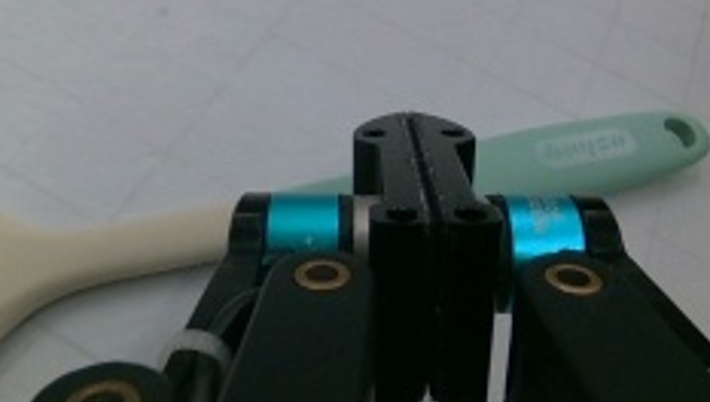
Operator: What's the distance from my viewpoint to the spot at column 501, row 232?
Robot: 7.8 cm
Operator: how much deeper in the frame is the spot at column 25, row 95 than the spot at column 223, row 339
Robot: 6.4 cm
Operator: Can you tell how far the spot at column 138, row 165 is from the camera?
Robot: 13.0 cm
Operator: Not the pixel distance, the real one: how far is the spot at column 25, row 95 from the spot at column 598, row 31?
Robot: 14.1 cm
Operator: Determine whether the spot at column 598, row 31 or the spot at column 443, row 330 is closer to the camera.
Robot: the spot at column 443, row 330
Operator: Can you tell how far the spot at column 187, row 59 is from the camera?
Robot: 14.5 cm
